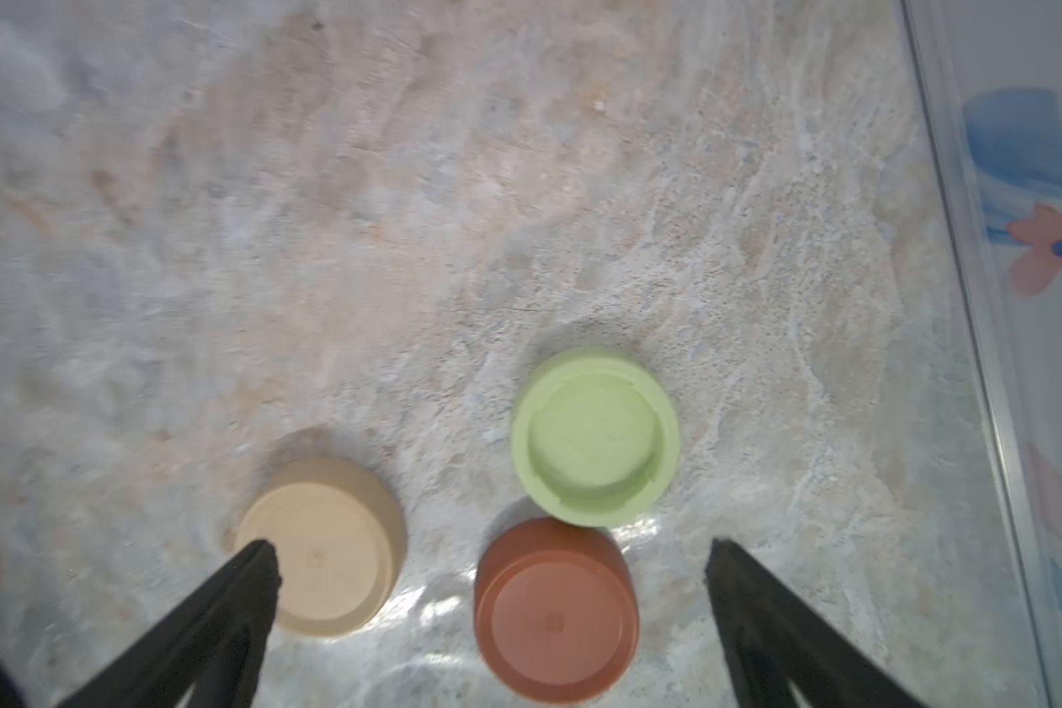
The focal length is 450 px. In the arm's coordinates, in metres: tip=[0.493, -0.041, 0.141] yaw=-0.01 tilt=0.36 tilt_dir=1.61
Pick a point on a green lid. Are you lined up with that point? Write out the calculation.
Green lid: at (596, 446)
Where the gripper would land: (508, 387)
Offset right in the image: about 0.044 m
Offset up in the image: about -0.027 m
Image right, in the arm's axes = (cos(yaw), sin(yaw)) = (cos(-0.01), sin(-0.01)) = (1.000, -0.010)
Image up, in the arm's axes = (-sin(yaw), cos(yaw)) = (0.010, 1.000)
Move = offset right * image right + offset up * image up = 0.044 * (1.000, -0.010) + (-0.027) * (0.010, 1.000) = (0.044, -0.027) m
Goal = tip + move = (0.493, -0.041) + (0.044, -0.027) = (0.537, -0.068) m
Distance to move = sqrt(0.044^2 + (-0.027)^2) = 0.052 m
Lined up (within 0.02 m)? 0.052 >= 0.02, so no
